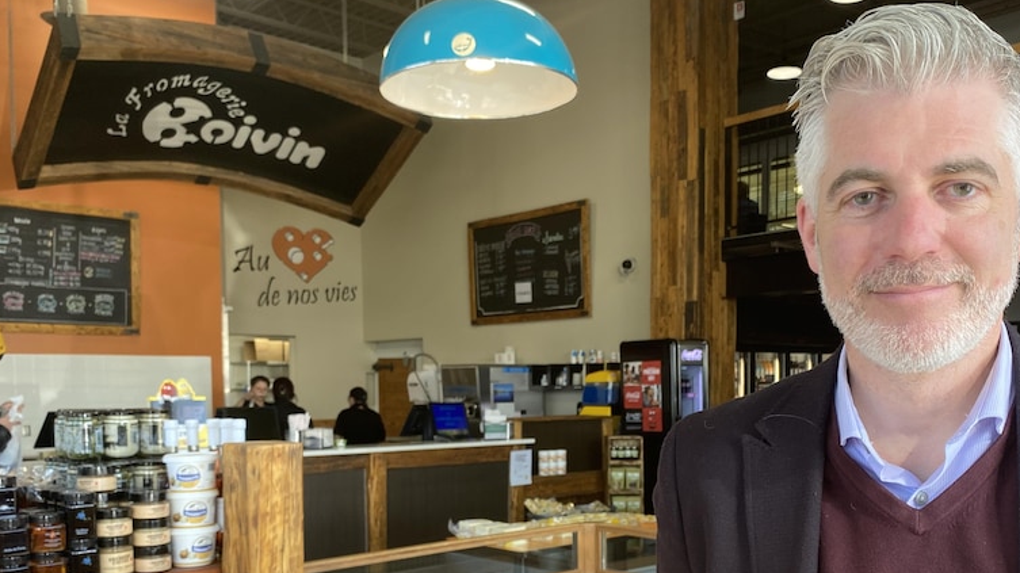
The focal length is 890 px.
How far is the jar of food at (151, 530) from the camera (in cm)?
206.4
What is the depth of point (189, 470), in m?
2.156
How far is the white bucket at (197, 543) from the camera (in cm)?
212.5
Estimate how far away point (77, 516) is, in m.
1.978
